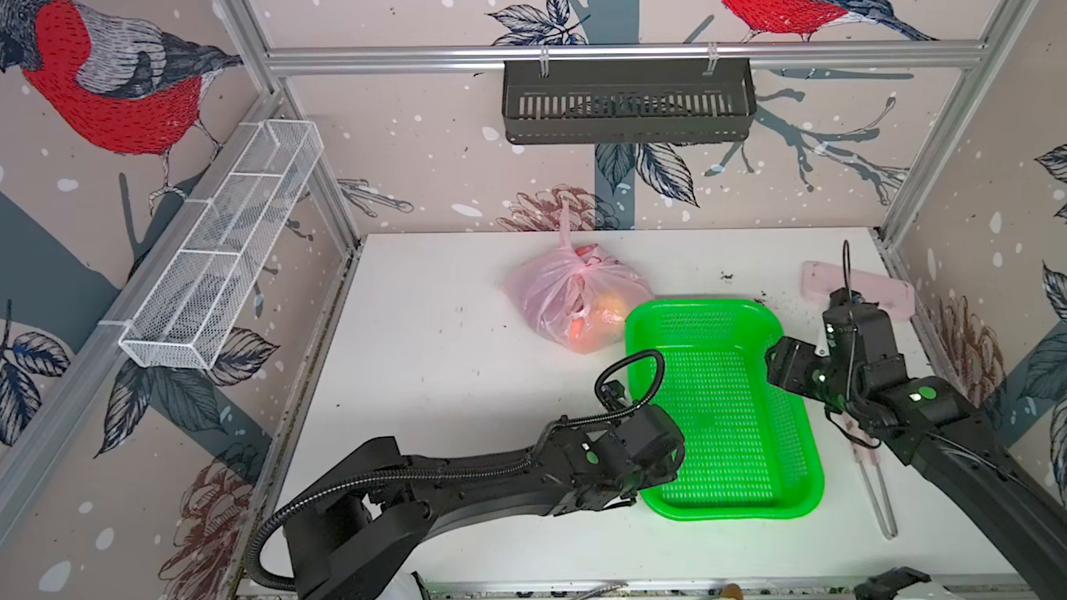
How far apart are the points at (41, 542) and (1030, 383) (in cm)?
128.2
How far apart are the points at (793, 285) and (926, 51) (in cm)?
46.9
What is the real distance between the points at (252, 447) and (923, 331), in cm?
125.8
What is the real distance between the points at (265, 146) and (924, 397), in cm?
100.2
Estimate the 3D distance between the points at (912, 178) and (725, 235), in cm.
39.1
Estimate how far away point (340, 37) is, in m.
0.97
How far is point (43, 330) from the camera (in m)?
0.59
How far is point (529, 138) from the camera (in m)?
0.94
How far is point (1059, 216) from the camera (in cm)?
80.8
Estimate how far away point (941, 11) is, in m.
0.93
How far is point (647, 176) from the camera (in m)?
1.20
